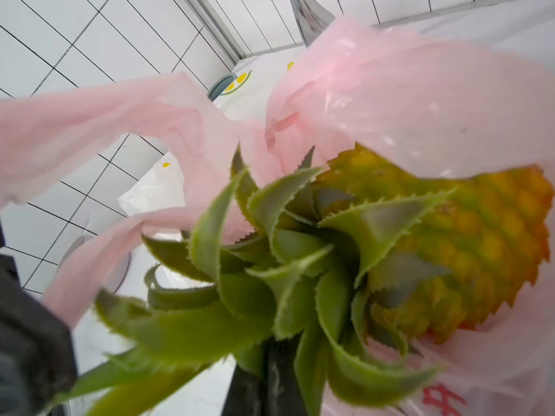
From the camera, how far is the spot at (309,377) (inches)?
Approx. 3.2 inches
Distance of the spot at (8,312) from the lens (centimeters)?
Approx. 5.6 centimeters
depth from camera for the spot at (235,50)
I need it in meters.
Approx. 0.726 meters
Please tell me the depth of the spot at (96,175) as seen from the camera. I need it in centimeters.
Approx. 58.2 centimeters
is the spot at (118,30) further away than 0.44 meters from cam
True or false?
True
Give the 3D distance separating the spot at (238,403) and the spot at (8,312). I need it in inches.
Approx. 2.1 inches
